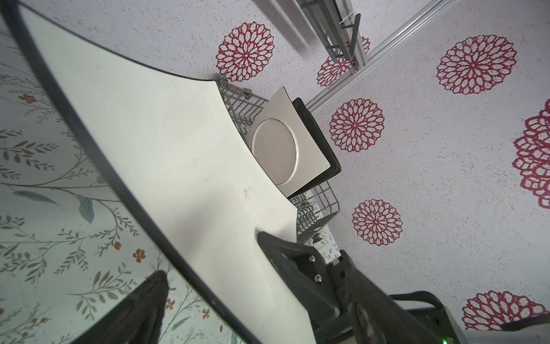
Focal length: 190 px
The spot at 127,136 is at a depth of 81 mm.
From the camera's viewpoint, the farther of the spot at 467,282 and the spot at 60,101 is the spot at 467,282.
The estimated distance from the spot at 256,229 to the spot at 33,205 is 268 mm.
